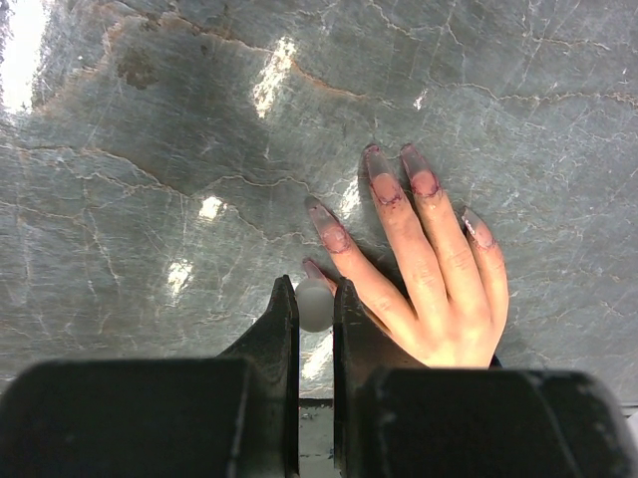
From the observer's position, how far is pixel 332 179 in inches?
6.37

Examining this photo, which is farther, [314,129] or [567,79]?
[567,79]

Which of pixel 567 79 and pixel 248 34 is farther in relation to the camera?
pixel 567 79

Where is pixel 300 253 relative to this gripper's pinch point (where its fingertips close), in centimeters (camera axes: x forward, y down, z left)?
(3.2, -1.3, 1.0)

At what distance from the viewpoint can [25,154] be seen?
11.8 centimetres

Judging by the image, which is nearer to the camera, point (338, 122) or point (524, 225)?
point (338, 122)

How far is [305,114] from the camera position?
14.0 centimetres

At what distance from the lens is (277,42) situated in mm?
122

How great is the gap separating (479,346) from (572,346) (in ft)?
0.755

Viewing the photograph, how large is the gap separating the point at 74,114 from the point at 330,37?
8.3cm

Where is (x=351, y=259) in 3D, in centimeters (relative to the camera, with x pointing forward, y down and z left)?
(17.5, 0.8, -1.2)

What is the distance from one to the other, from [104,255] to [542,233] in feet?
0.776

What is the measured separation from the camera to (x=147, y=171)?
0.134 m

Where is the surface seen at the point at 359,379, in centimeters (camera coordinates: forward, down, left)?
(6.4, 2.3, -0.6)

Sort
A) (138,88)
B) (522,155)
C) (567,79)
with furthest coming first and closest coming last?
(522,155)
(567,79)
(138,88)

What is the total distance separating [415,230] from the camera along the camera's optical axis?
168mm

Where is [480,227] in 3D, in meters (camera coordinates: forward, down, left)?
(0.200, -0.007, -0.080)

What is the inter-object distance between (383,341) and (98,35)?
111mm

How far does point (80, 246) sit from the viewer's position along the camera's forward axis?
0.467 feet

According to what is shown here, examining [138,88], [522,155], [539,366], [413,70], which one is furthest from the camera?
[539,366]

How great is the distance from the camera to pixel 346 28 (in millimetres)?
127

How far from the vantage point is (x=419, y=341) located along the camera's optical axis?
0.200 meters

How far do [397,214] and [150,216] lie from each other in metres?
0.097

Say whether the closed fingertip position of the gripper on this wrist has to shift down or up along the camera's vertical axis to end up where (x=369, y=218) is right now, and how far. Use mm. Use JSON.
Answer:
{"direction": "up", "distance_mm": 29}

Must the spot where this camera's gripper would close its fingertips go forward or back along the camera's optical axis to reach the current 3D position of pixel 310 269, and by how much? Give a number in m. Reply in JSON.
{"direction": "forward", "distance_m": 0.037}

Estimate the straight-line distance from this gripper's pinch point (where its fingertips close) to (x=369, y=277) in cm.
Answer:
3.9

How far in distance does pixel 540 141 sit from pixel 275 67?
0.137m
